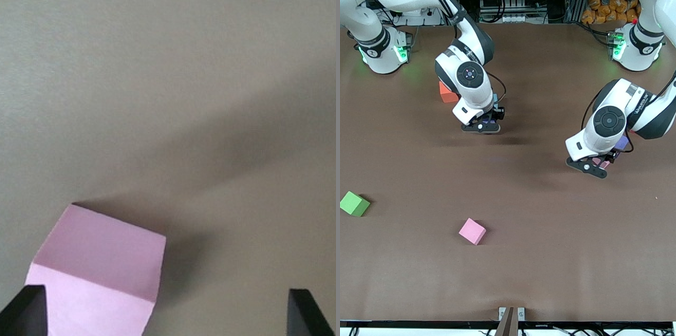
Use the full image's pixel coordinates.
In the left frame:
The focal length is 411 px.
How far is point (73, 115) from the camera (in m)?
0.226
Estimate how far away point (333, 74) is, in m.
0.213
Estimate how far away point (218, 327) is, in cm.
27.5
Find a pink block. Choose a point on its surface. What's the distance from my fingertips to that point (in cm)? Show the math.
Where the fingertips would meet: at (167, 309), depth ≈ 16.4 cm
Pink block: at (100, 292), depth ≈ 19.6 cm
Ahead = object depth - fingertip depth = 19.6 - 16.4 = 3.2 cm
Right of the fingertips ≈ -3.4 cm
Down from the fingertips ≈ 0.4 cm
Distance = √(ahead² + right² + down²) = √(3.2² + (-3.4)² + 0.4²) = 4.7 cm
